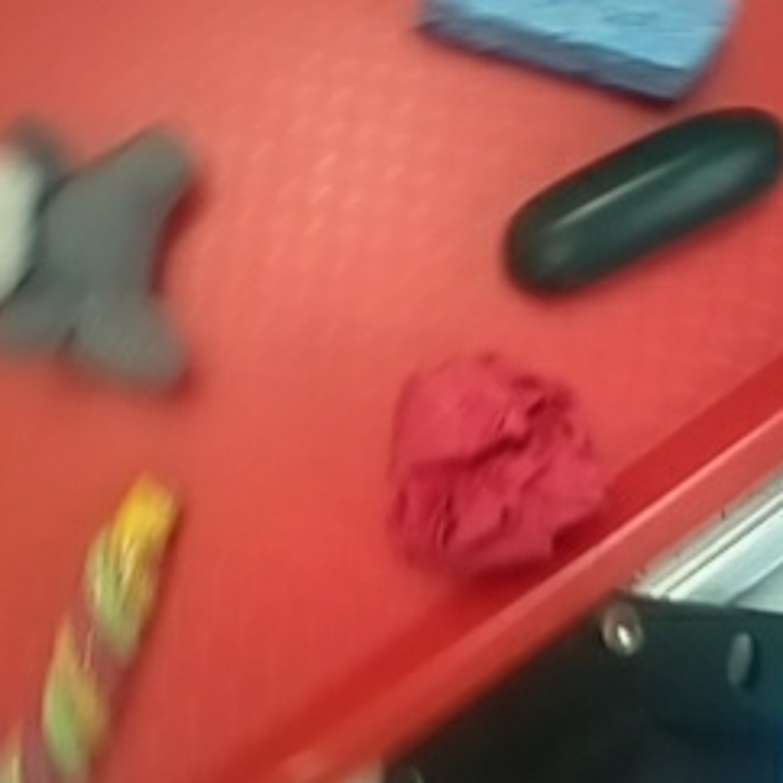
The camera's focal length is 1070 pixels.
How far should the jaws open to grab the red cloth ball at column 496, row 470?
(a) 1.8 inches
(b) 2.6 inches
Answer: a
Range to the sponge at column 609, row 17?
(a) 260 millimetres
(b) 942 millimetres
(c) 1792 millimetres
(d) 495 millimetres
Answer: a
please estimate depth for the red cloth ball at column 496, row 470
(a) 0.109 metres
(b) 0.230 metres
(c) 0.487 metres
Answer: b
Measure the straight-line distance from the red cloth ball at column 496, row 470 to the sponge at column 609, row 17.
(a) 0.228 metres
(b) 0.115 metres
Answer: b
